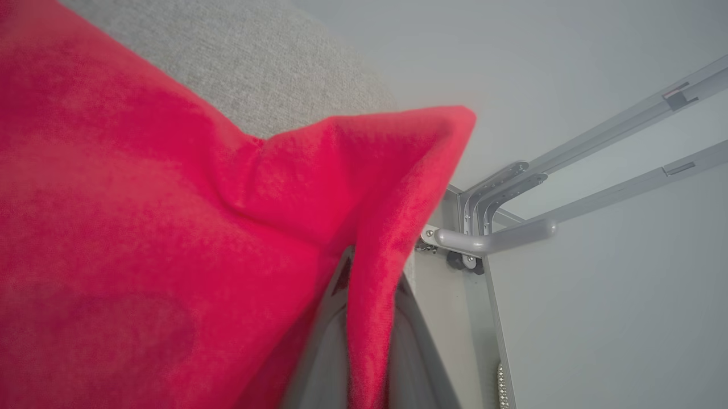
Depth to the surface at (505, 103), please. Answer: 53.3 cm
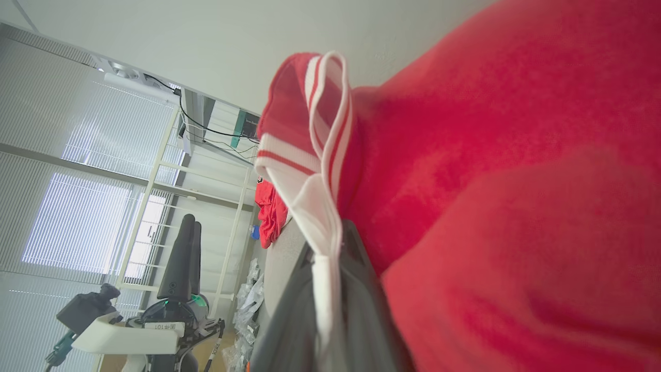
Depth to the surface at (130, 214), please. Answer: 210.4 cm
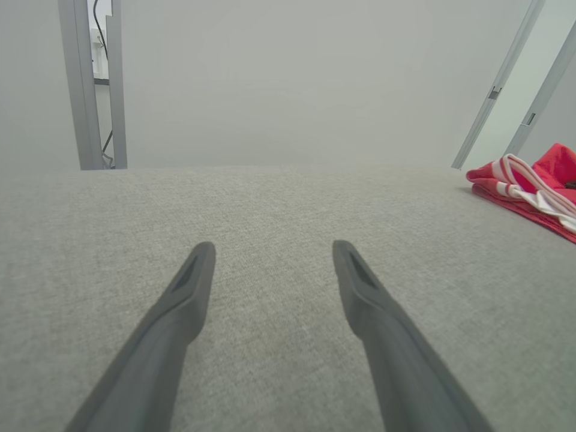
Depth to the garment near (567, 198), please. Answer: 30.6 cm
